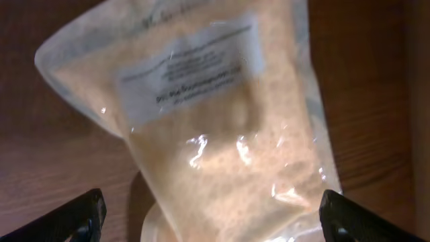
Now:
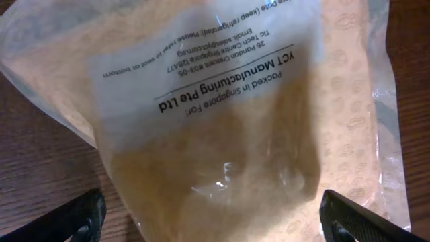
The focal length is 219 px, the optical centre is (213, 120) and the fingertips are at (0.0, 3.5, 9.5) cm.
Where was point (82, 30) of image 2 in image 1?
[105, 51]
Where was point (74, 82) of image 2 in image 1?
[102, 85]
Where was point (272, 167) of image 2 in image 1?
[232, 142]
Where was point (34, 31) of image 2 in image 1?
[72, 51]
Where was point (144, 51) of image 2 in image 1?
[146, 65]
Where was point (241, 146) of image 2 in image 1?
[209, 126]
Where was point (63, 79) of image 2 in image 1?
[94, 83]
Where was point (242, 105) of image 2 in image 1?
[209, 99]
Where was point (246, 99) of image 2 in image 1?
[212, 95]
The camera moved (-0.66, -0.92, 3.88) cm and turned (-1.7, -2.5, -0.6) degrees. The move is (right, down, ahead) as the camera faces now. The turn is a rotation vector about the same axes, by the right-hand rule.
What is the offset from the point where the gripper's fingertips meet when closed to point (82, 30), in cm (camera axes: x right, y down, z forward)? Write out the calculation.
In image 1: (105, 51)
Lens distortion: small
Corrected for the turn = (105, 51) rotated by (1.7, 2.5, 0.6) degrees = (116, 44)
Parallax in x = 116 − 82 = 34 px
Pixels from centre = 116 − 213 = -97 px
Depth = (focal length × move right − pixels from centre × move ahead) ÷ parallax = (219 × (-0.66) − (-97) × 3.88) ÷ 34 = (-144.54 − (-376.36)) ÷ 34 = 231.82 ÷ 34 = 6.8 cm
Right of the camera = (x − centre x) × depth ÷ focal length = (82 − 213) × 6.8 ÷ 219 = -4.1 cm
Down from the camera = (y − centre y) × depth ÷ focal length = (30 − 120) × 6.8 ÷ 219 = -2.8 cm
From the fingertips = (right, down, depth) − fingertips = (-4.1, -2.8, 6.8) − (0.0, 3.5, 9.5) = (-4.1, -6.3, -2.7) cm
If I closed now, would that point be between the fingertips? no
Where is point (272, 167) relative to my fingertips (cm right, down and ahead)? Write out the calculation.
In image 1: (232, 142)
Lens distortion: small
Corrected for the turn = (232, 142) rotated by (1.7, 2.5, 0.6) degrees = (241, 136)
Parallax in x = 241 − 272 = -31 px
Pixels from centre = 241 − 213 = 28 px
Depth = (focal length × move right − pixels from centre × move ahead) ÷ parallax = (219 × (-0.66) − 28 × 3.88) ÷ (-31) = (-144.54 − 108.64) ÷ (-31) = -253.18 ÷ (-31) = 8.2 cm
Right of the camera = (x − centre x) × depth ÷ focal length = (272 − 213) × 8.2 ÷ 219 = 2.2 cm
Down from the camera = (y − centre y) × depth ÷ focal length = (167 − 120) × 8.2 ÷ 219 = 1.8 cm
From the fingertips = (right, down, depth) − fingertips = (2.2, 1.8, 8.2) − (0.0, 3.5, 9.5) = (2.2, -1.7, -1.3) cm
If I closed now, would that point be between the fingertips? no
